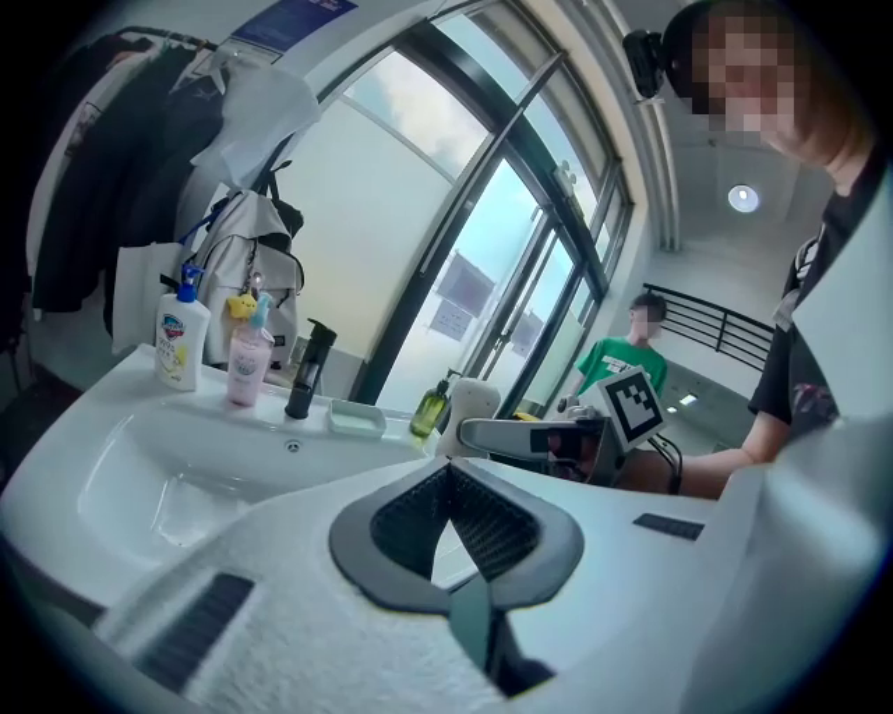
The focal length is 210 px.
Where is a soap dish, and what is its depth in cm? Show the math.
Location: (357, 417)
Endpoints: (326, 414), (386, 423)
Span in pixels = √((386 − 326)² + (423 − 414)²) = 61 px
True span ≈ 12.8 cm
Depth = focal length × true span / span in pixels = 210 × 12.8 / 61 = 44.1 cm
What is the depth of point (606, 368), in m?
1.088
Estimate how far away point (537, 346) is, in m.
2.170
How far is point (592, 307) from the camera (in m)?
2.719
